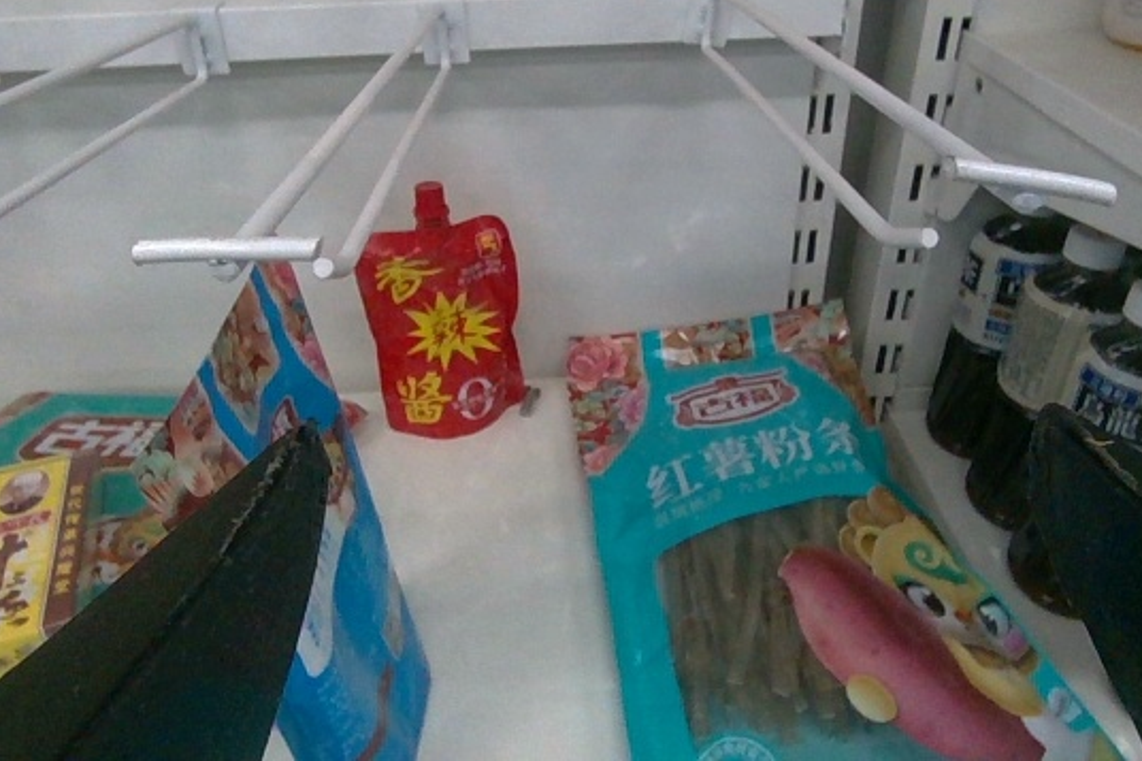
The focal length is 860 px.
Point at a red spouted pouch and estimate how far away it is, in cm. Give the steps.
Location: (437, 282)
Endpoints: (369, 325), (518, 291)
Size in the image = √((518 − 369)² + (325 − 291)²) = 153 px
Actual size ≈ 9.4 cm
Distance from the camera = focal length × actual size / size in the image = 860 × 9.4 / 153 = 52.8 cm
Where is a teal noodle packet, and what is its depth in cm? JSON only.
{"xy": [797, 621], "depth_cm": 39.0}
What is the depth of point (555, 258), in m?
0.578
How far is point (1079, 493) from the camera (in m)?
0.091
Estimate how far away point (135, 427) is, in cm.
50.3
